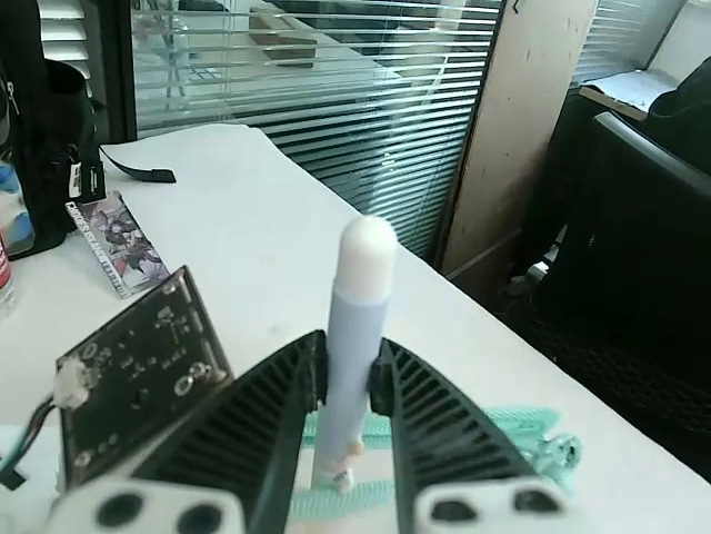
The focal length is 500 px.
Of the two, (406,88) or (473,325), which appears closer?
(473,325)

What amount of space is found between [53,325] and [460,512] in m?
0.422

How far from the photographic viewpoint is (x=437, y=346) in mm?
477

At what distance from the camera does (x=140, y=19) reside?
1.997ft

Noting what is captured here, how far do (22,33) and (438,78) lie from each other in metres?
0.790

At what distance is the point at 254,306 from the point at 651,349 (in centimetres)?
51.1

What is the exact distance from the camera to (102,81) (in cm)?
59.9

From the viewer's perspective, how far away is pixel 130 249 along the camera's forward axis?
0.464m

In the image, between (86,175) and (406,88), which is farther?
(406,88)

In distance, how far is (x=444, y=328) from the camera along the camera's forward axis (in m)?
0.498

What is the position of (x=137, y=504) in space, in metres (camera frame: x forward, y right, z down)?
(0.072, -0.033, 0.034)

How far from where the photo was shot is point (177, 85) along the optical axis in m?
0.683

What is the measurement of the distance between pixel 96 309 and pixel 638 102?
1.344 meters

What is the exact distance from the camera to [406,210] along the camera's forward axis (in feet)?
3.862

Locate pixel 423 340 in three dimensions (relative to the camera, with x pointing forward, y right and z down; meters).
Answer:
(0.479, 0.055, 0.070)

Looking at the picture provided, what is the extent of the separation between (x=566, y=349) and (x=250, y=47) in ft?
2.023

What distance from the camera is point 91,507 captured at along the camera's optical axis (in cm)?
7.1

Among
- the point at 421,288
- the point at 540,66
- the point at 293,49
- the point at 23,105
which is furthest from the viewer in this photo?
the point at 540,66

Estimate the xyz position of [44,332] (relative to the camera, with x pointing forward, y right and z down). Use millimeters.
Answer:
(395, -253, 51)

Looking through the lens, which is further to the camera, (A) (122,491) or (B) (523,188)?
(B) (523,188)

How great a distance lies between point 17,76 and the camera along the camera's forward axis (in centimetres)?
38.4

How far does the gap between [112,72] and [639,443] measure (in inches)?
26.88

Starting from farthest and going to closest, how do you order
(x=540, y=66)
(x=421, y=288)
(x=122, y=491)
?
(x=540, y=66), (x=421, y=288), (x=122, y=491)
